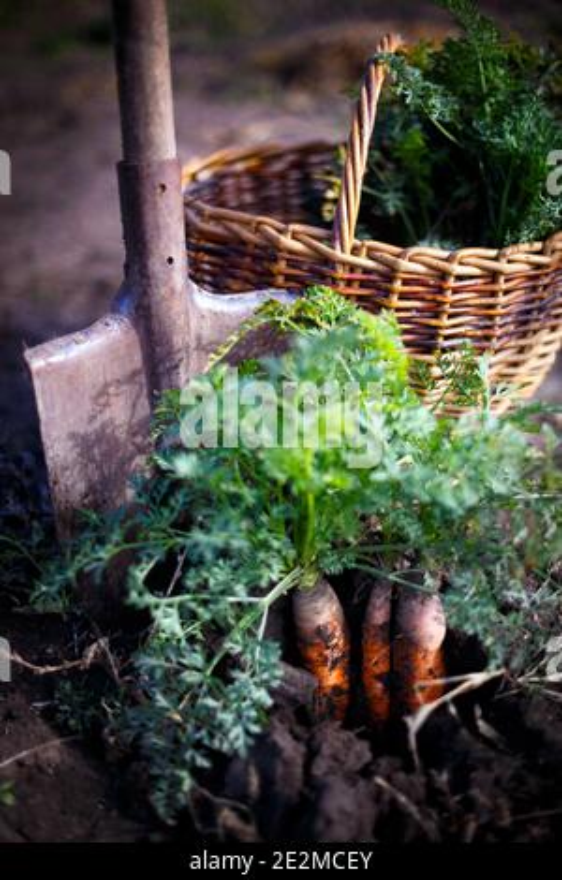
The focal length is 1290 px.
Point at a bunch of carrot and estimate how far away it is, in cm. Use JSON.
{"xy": [381, 648], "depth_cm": 96.4}
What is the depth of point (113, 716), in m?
0.944
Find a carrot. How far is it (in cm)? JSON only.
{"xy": [325, 646], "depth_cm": 95.6}
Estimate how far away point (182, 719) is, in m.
0.875
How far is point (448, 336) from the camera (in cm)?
108.1
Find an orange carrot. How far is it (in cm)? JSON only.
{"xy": [377, 652], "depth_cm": 96.4}
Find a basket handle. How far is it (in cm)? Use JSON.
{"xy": [360, 146], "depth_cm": 102.9}
